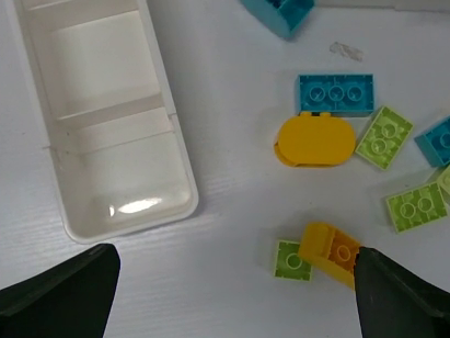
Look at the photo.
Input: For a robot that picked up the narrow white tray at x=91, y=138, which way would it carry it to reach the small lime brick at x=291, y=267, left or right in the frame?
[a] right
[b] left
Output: [a] right
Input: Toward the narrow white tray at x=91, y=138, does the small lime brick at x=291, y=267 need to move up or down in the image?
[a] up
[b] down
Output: [a] up
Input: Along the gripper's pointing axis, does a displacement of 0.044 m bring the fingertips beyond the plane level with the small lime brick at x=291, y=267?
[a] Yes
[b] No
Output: [b] No
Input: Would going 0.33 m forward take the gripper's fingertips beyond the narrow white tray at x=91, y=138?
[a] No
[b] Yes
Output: [b] Yes
